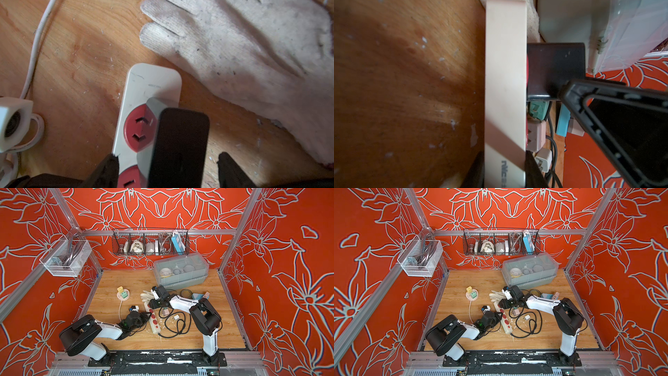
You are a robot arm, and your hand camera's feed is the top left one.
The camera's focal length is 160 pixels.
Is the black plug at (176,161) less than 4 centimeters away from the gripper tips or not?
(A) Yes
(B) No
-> (A) Yes
